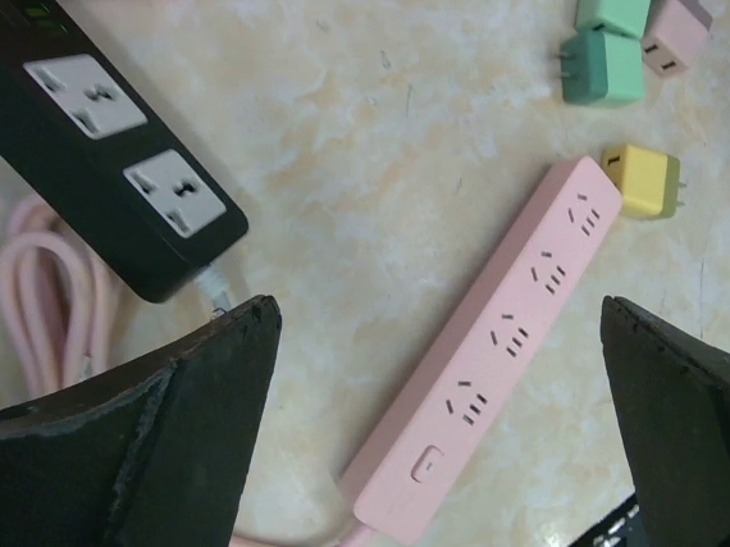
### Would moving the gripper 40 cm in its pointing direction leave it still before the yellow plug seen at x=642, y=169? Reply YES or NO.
NO

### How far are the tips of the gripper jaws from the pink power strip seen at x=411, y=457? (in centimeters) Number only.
14.9

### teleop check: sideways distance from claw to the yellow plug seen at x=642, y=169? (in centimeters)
right 12.7

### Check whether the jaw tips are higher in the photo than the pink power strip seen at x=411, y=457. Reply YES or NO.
YES

